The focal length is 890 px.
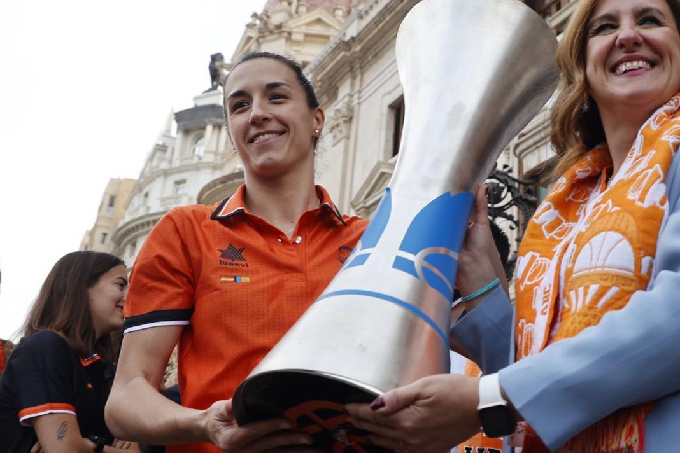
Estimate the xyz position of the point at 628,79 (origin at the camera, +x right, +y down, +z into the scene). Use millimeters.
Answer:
(543, -278, 1632)

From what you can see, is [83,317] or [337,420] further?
[83,317]

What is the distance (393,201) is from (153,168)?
170 feet

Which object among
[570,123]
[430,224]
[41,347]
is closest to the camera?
[430,224]

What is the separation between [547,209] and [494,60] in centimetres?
31

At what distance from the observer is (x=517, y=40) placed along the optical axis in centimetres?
173

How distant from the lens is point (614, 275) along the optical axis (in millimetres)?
1304

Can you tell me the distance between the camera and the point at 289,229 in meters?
2.17

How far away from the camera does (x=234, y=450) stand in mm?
1397

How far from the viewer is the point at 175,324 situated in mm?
1935

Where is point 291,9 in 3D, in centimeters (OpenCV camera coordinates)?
(-159, -726, 3023)

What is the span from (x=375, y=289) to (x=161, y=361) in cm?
75

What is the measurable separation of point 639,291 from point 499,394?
0.82 feet

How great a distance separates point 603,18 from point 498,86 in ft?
0.89

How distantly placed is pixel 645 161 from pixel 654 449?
19.4 inches

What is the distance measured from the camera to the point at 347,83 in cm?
1730

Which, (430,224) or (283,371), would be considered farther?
(430,224)

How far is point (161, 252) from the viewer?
1.96 m

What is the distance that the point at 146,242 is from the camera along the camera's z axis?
2.06 m

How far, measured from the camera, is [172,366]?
10.0 metres

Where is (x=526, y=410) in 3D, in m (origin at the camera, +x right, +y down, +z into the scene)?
(0.25, 0.25, 1.18)

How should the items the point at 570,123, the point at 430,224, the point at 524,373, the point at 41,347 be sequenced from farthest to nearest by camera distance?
the point at 41,347 → the point at 570,123 → the point at 430,224 → the point at 524,373

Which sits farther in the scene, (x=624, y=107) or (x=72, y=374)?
(x=72, y=374)
